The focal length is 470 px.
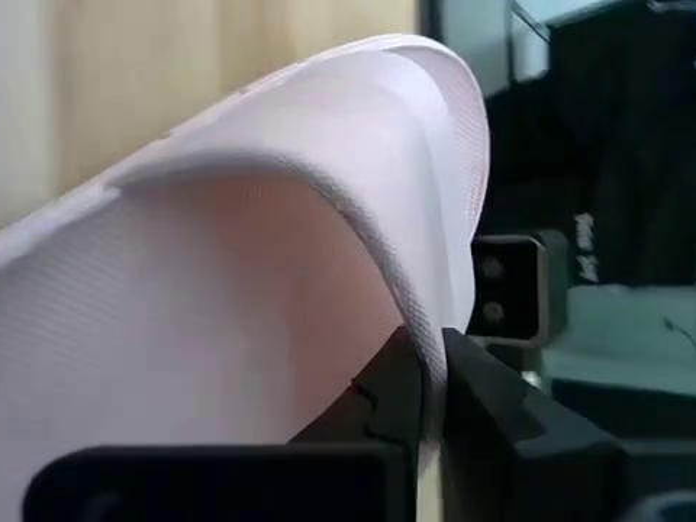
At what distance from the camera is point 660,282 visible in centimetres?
51.8

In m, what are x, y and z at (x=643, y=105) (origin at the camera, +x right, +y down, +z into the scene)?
(0.329, -0.174, 0.499)

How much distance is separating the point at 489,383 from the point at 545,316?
0.117m

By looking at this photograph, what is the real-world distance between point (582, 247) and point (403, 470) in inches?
23.34

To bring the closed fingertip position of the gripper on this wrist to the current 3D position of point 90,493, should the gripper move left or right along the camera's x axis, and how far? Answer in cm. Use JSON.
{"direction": "left", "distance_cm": 3.8}

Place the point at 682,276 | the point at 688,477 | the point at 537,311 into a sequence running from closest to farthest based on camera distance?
1. the point at 688,477
2. the point at 537,311
3. the point at 682,276

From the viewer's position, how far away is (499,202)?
0.615 meters

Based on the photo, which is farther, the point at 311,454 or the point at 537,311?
the point at 537,311

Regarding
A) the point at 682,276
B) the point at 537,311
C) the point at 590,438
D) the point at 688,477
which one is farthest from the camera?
the point at 682,276

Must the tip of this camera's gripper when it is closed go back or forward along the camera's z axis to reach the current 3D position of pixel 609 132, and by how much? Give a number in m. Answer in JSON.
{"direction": "forward", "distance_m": 0.410}

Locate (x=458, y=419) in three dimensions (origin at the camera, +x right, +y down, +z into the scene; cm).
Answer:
(1.9, 2.7, 7.7)

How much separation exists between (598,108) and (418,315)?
1.810 ft

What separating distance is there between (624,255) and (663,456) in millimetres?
583

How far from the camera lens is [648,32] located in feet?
1.645

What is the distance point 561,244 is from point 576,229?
1.367ft

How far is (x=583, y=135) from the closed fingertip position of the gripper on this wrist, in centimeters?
53.0

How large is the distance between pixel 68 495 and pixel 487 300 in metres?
0.173

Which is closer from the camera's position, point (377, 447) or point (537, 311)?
point (377, 447)

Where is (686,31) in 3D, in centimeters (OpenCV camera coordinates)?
(36.8, -25.0, 48.2)

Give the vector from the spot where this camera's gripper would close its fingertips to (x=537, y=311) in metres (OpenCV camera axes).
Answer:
(0.056, -0.001, 0.071)

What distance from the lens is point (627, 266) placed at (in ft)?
1.743

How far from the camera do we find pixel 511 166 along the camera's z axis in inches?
23.71

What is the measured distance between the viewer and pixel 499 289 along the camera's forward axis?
18.7 centimetres

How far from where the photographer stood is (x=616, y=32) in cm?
51.5

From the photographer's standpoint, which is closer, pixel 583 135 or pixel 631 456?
pixel 631 456

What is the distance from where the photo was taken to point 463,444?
0.243ft

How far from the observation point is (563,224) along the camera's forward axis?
0.563 m
